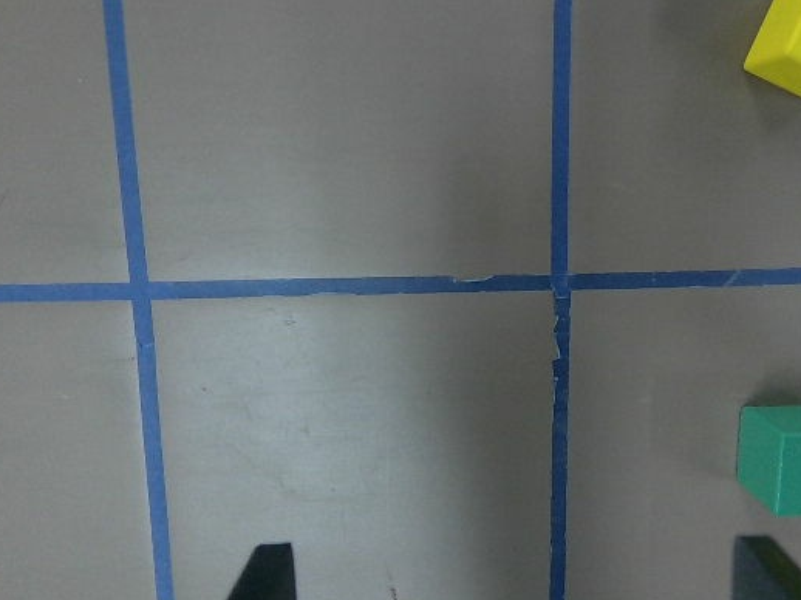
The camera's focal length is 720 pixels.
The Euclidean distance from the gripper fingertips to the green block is 29.9 centimeters.
